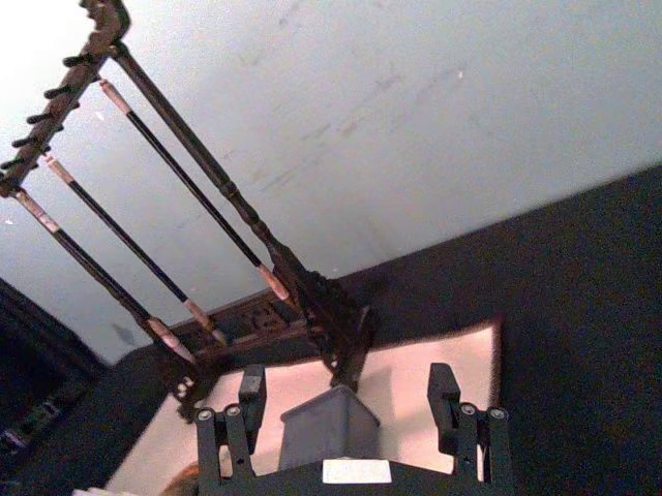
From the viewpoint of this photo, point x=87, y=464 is 598 mm away.
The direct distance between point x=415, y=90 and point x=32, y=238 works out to 806 mm.
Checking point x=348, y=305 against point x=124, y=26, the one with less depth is point x=124, y=26.
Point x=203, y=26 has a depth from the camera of 417 mm.
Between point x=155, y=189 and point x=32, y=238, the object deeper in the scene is point x=32, y=238.
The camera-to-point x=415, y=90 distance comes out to 385 mm.
